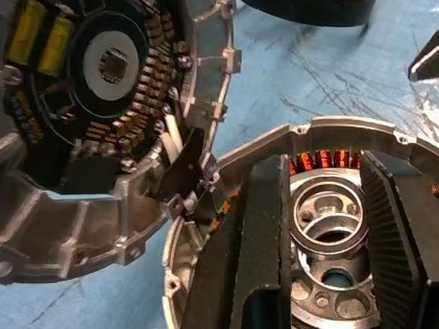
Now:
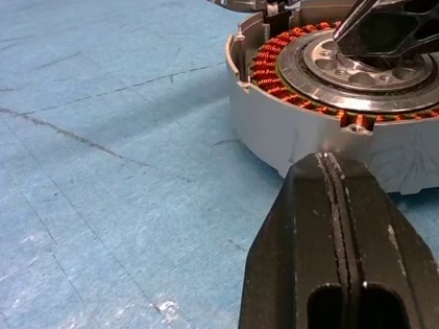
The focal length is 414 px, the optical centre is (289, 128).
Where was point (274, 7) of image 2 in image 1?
[192, 198]
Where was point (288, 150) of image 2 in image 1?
out of view
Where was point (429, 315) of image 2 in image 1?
on the gripper
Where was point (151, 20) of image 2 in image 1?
hidden
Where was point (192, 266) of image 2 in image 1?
out of view
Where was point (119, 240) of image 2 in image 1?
out of view
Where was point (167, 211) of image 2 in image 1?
out of view
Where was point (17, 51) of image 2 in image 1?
out of view
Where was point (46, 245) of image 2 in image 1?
out of view
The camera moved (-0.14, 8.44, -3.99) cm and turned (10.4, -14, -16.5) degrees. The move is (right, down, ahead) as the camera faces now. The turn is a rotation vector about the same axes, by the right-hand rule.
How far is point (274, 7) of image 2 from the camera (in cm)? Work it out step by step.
Match in image 1: (192, 198)
Lens distortion: small
With the camera's turn undone = (192, 198) rotated by (-10.4, 14, 16.5) degrees = (265, 257)
Disparity in y = 257 - 7 = 250 px
Pixels from centre = 257 - 128 = 129 px
Depth = (focal length * move down - pixels from centre * move ahead) / disparity = (414 * 8.44 - 129 * (-3.99)) / 250 = (3494.16 - (-514.71)) / 250 = 4008.87 / 250 = 16.0 cm
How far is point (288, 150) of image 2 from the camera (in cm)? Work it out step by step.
Match in image 1: out of view, so can't triangulate
Depth by eye ~ 11.8 cm
